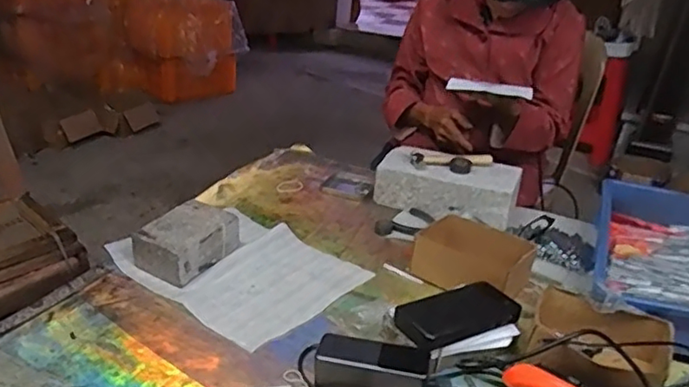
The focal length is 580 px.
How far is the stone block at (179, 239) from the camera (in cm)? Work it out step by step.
Opposite edges: (143, 270), (231, 211)
Actual size: about 16.9 cm
Size in the image = sqrt((231 - 143)^2 + (270 - 211)^2) = 106 px
Depth = focal length * actual size / size in the image = 580 * 16.9 / 106 = 92.5 cm
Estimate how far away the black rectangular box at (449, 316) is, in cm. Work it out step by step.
Opposite edges: (400, 332), (512, 299)
Actual size: about 15.1 cm
Size in the image = sqrt((512 - 400)^2 + (332 - 299)^2) = 117 px
Depth = focal length * actual size / size in the image = 580 * 15.1 / 117 = 74.9 cm
